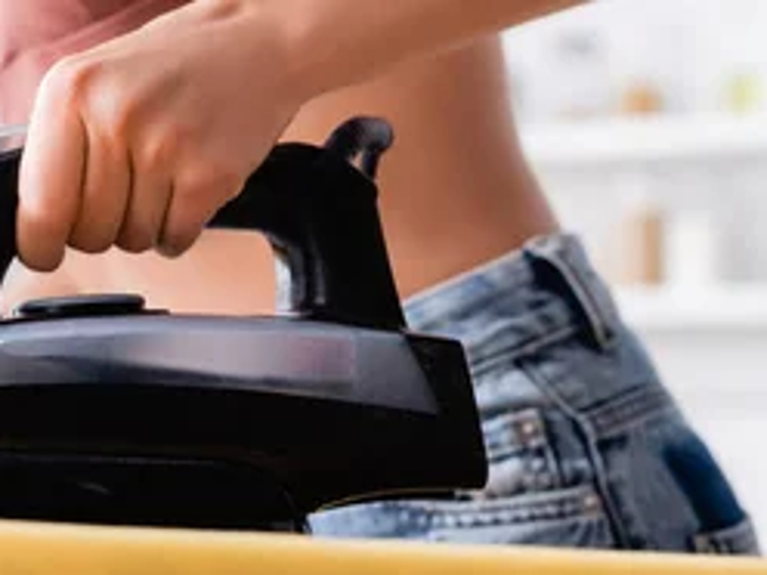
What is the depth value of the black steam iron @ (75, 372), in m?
0.84 m.

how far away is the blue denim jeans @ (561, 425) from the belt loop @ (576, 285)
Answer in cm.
7 cm.

